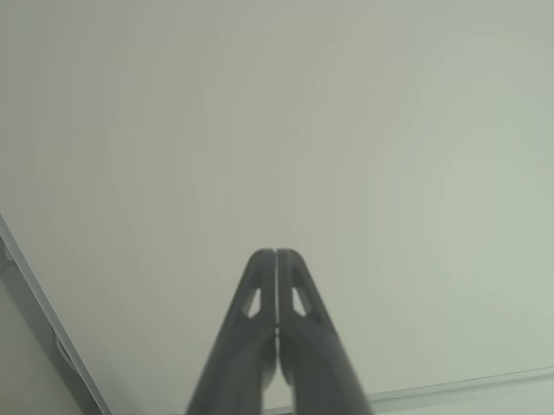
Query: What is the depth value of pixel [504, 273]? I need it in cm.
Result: 78.5 cm
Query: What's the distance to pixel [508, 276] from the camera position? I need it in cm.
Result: 78.7 cm
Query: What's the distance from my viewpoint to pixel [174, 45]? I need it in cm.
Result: 59.4 cm
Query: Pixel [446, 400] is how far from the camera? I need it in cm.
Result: 93.7 cm
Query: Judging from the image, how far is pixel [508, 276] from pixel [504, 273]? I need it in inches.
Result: 0.4 in
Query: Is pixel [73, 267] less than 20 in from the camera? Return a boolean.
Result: false
